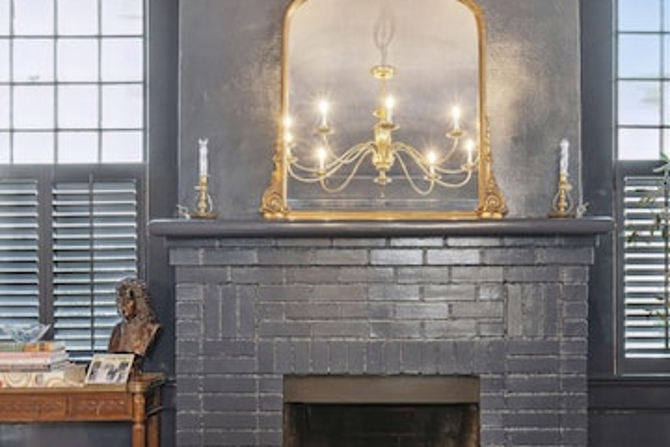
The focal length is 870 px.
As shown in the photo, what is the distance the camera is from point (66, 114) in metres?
4.45

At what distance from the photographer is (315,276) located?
3.61m

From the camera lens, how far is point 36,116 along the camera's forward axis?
4462 millimetres

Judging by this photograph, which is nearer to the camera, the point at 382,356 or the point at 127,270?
the point at 382,356

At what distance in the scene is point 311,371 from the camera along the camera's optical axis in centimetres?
359

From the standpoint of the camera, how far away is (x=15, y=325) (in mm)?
4281

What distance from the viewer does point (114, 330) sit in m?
4.15

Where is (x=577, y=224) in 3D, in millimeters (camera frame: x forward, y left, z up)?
(3452, -977, -4)

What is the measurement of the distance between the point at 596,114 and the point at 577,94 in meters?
0.54

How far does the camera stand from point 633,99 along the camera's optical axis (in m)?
4.23

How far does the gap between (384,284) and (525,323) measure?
0.61 m

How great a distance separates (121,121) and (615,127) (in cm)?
243

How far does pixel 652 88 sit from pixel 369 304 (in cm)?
185

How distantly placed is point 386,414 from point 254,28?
1768mm

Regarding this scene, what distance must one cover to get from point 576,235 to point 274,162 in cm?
129

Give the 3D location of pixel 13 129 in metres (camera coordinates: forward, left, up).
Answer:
(4.46, 1.59, 0.46)

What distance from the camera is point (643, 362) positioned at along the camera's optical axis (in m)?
4.08

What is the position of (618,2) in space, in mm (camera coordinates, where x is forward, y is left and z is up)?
(4276, -1396, 1082)

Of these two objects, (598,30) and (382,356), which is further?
(598,30)

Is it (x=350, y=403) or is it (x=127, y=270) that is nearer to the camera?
(x=350, y=403)

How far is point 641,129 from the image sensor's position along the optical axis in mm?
4213
